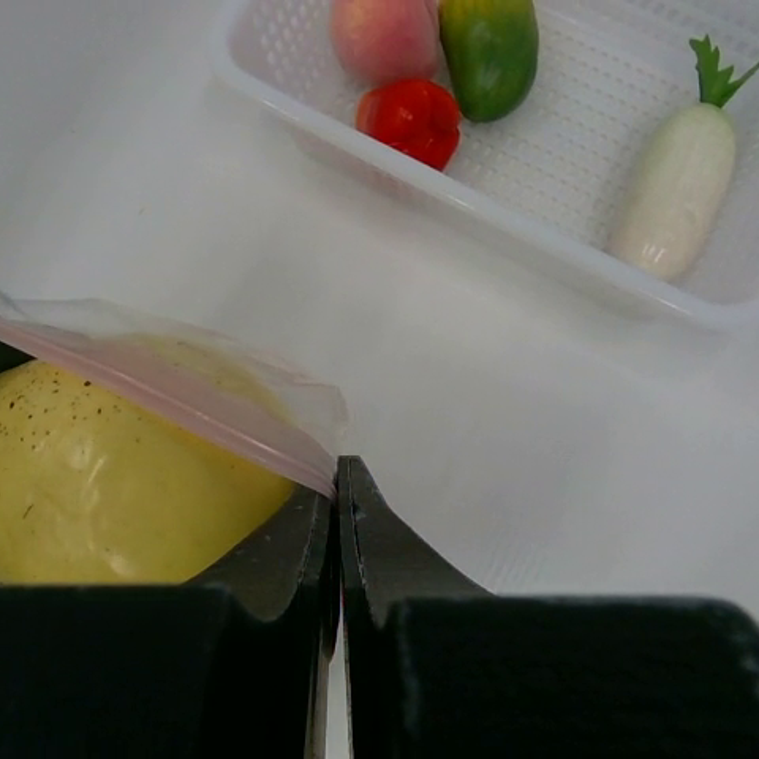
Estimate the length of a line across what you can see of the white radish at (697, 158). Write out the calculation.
Actual size ≈ 5.3 cm
Edge pixels: (650, 141), (733, 172)
Apparent size = √((733 − 650)² + (172 − 141)²) = 89 px
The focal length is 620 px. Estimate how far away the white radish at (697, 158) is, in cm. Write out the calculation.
Distance = focal length × actual size ÷ apparent size = 620 × 5.3 ÷ 89 = 36.9 cm
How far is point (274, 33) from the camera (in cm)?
38.5
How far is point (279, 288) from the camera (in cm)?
42.4
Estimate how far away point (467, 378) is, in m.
0.41
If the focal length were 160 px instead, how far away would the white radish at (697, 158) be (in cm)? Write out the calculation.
Distance = focal length × actual size ÷ apparent size = 160 × 5.3 ÷ 89 = 9.5 cm
